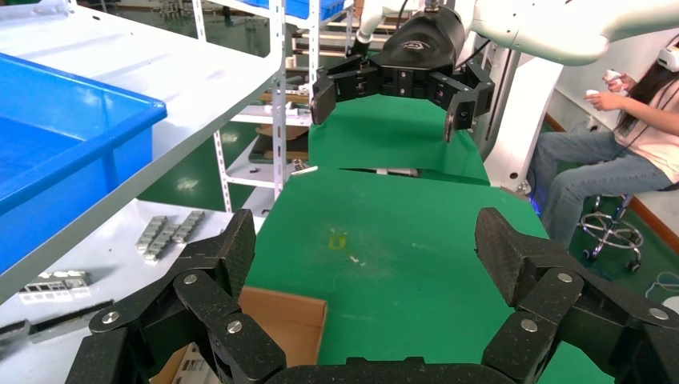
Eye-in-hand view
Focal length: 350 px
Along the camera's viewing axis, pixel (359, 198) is 83 cm out.
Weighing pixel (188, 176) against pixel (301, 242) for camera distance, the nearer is pixel (301, 242).
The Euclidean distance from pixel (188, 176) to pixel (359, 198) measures 183 cm.
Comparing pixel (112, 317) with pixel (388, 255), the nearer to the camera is pixel (112, 317).
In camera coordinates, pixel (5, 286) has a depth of 24 cm.
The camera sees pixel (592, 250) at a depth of 193 cm.
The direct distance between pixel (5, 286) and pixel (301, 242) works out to 48 cm.
